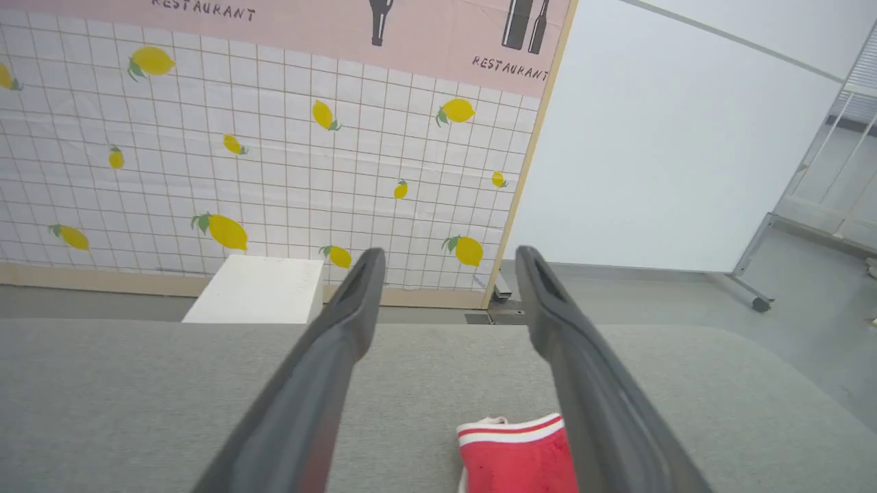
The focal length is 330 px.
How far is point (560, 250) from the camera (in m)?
1.208
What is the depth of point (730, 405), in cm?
35.5
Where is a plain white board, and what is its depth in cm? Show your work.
Position in the image: (683, 117)
Edges: (643, 267), (712, 34)
Size in pixels = sqrt((712 - 643)**2 + (267 - 34)**2) = 243 px
True size ~ 80.8 cm
Distance from the camera = focal length * true size / size in pixels = 330 * 80.8 / 243 = 109.7 cm
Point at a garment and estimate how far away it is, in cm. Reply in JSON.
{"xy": [516, 452], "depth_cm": 23.8}
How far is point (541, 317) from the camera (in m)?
0.084
